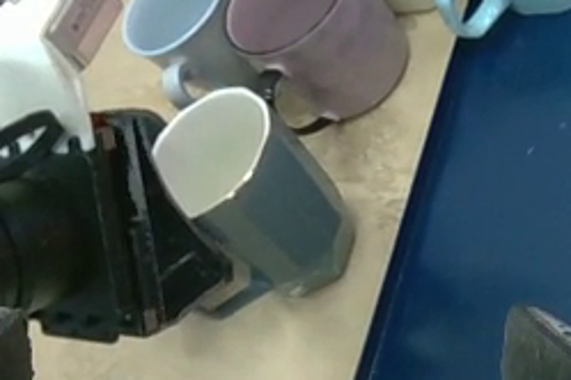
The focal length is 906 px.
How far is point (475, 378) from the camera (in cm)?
45.4
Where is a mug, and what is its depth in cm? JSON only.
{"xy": [264, 198], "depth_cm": 45.3}
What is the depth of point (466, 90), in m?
0.538
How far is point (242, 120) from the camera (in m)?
0.474
